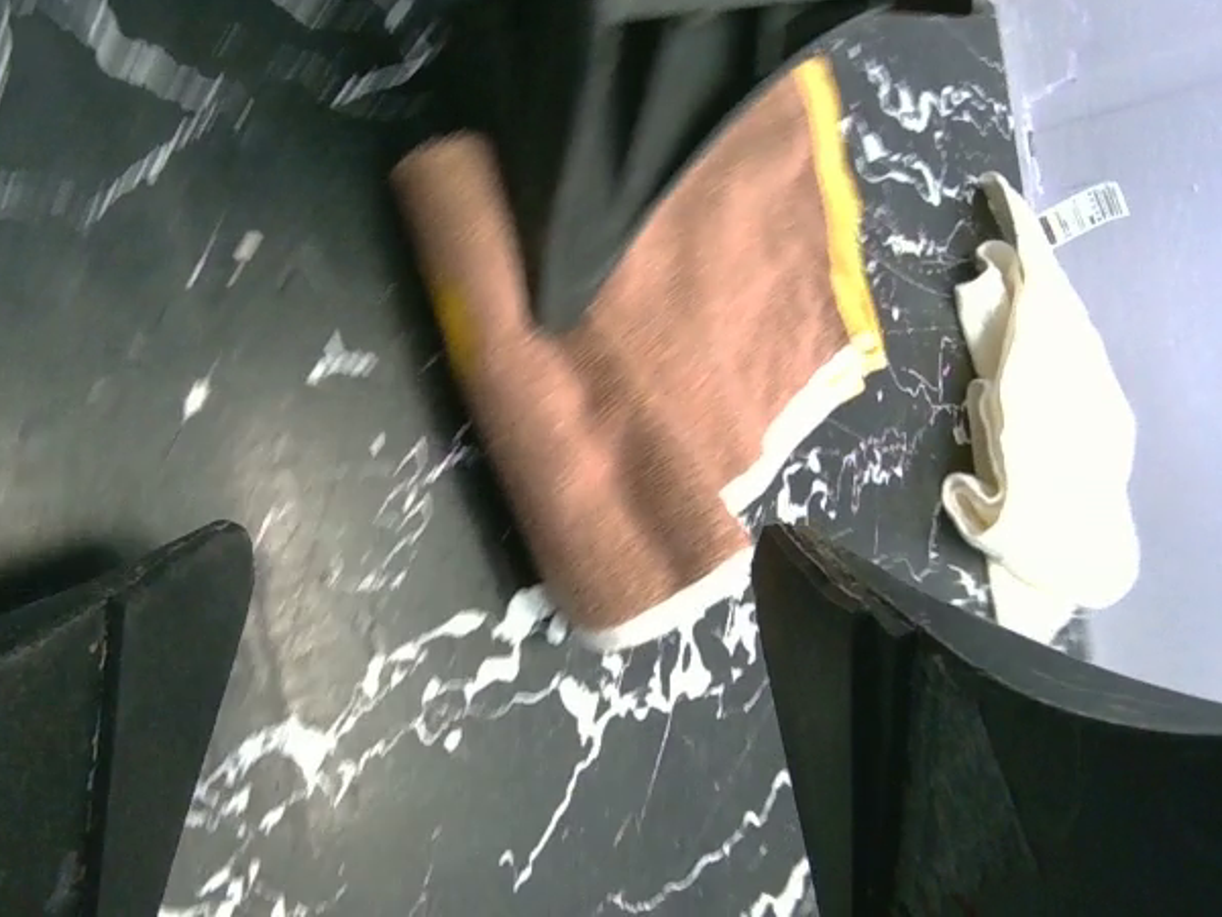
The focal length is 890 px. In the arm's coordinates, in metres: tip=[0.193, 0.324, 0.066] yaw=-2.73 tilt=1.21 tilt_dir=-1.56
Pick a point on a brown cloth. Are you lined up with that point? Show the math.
Brown cloth: pixel (646, 412)
Where the gripper would land if lowered straight down: (313, 547)
Offset right in the image ≈ 0.074 m
Offset up in the image ≈ 0.035 m
Image right, in the arm's axes = (cos(yaw), sin(yaw)) = (cos(-2.73), sin(-2.73)) = (-0.916, -0.400)
Image up, in the arm's axes = (-sin(yaw), cos(yaw)) = (0.400, -0.916)
Move = offset right · image right + offset up · image up = 0.074 · (-0.916, -0.400) + 0.035 · (0.400, -0.916) = (-0.054, -0.062) m
New position = tip + move = (0.193, 0.324) + (-0.054, -0.062) = (0.139, 0.262) m
Distance to move = √((-0.054)² + (-0.062)²) = 0.082 m
Lined up (within 0.02 m)? 0.082 ≥ 0.02, so no
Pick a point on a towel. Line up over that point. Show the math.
Towel: pixel (1035, 508)
Where the gripper would land if lowered straight down: (313, 547)
Offset right in the image ≈ 0.391 m
Offset up in the image ≈ 0.027 m
Image right, in the arm's axes = (cos(yaw), sin(yaw)) = (cos(-2.73), sin(-2.73)) = (-0.916, -0.400)
Image up, in the arm's axes = (-sin(yaw), cos(yaw)) = (0.400, -0.916)
Move = offset right · image right + offset up · image up = 0.391 · (-0.916, -0.400) + 0.027 · (0.400, -0.916) = (-0.347, -0.181) m
New position = tip + move = (0.193, 0.324) + (-0.347, -0.181) = (-0.154, 0.143) m
Distance to move = √((-0.347)² + (-0.181)²) = 0.391 m
Already lined up (within 0.02 m)? 0.391 ≥ 0.02, so no
